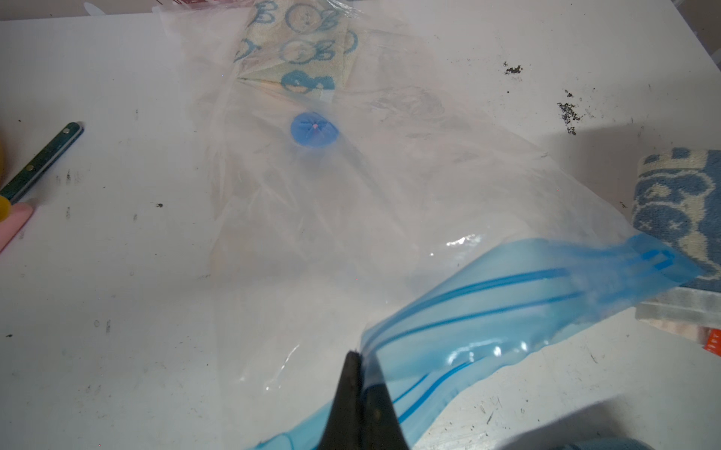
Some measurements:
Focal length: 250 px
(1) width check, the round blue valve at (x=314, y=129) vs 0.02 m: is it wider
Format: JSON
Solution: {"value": true}
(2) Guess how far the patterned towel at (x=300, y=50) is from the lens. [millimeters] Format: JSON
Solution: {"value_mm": 330}
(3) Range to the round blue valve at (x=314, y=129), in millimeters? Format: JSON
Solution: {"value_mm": 298}
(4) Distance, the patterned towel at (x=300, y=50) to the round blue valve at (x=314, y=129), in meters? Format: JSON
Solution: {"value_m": 0.114}
